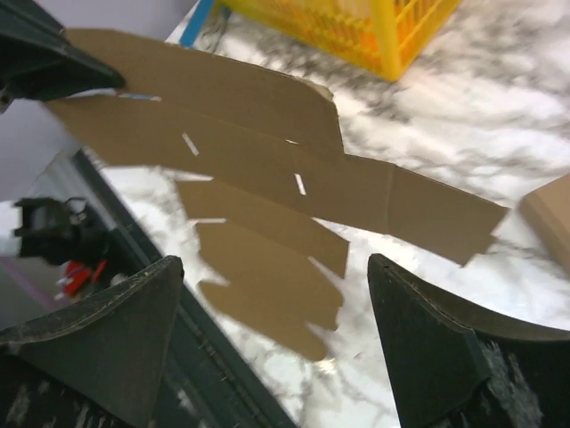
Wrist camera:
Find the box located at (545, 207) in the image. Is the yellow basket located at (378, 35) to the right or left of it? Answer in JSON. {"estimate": "left"}
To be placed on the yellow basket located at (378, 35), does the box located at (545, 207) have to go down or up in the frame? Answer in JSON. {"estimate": "up"}
